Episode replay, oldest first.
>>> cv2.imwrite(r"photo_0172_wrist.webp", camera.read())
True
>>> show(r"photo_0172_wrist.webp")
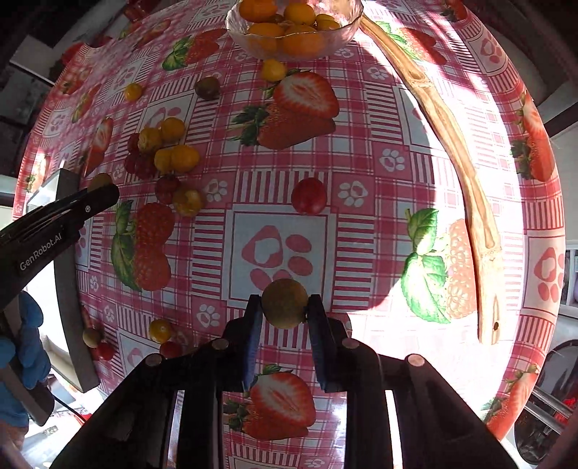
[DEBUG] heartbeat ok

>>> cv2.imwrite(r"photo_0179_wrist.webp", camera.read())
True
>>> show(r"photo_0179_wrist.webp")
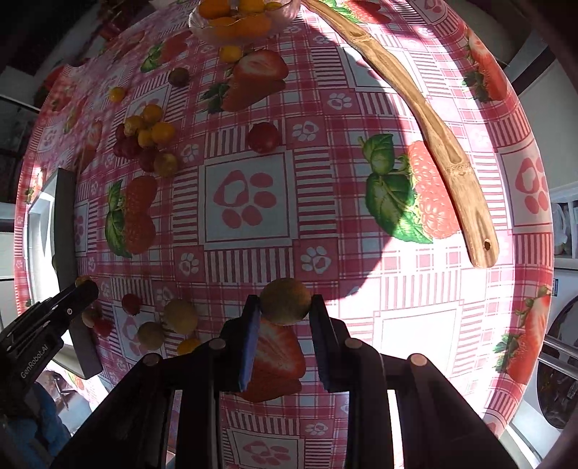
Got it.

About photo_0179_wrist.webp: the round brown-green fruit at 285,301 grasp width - 0.026 m
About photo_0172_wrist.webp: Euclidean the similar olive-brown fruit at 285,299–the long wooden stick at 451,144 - 0.168 m
